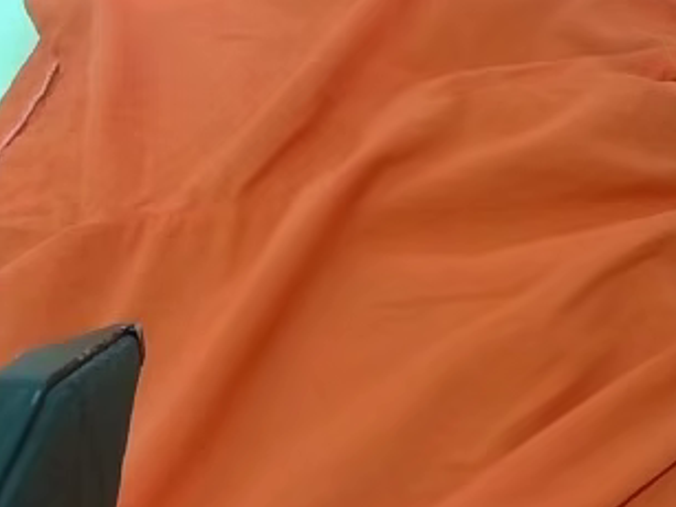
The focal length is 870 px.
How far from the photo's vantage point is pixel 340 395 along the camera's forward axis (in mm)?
231

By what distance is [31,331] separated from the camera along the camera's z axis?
0.989 ft

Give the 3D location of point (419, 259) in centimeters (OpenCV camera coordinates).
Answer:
(2.3, 0.2, 25.1)

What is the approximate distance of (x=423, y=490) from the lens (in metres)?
0.208

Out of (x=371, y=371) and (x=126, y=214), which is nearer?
(x=371, y=371)

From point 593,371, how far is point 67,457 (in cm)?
16.1

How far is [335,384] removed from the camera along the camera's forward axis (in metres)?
0.234

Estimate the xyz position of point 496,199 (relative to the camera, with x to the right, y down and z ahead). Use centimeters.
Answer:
(4.7, -1.6, 25.7)

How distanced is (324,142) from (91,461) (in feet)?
0.766

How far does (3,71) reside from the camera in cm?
45.5

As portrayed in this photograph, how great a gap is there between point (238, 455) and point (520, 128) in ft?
0.424

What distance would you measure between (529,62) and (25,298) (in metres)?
0.193

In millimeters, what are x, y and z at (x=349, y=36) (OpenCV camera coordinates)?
(4, -81, 332)

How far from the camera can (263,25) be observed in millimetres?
374

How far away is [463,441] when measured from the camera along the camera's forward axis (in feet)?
0.692

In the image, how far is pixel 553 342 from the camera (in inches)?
8.64

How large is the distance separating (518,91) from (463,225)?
0.178 ft

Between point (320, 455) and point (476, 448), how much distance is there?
0.041m

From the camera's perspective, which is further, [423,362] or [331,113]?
[331,113]

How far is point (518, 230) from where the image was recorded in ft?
0.814
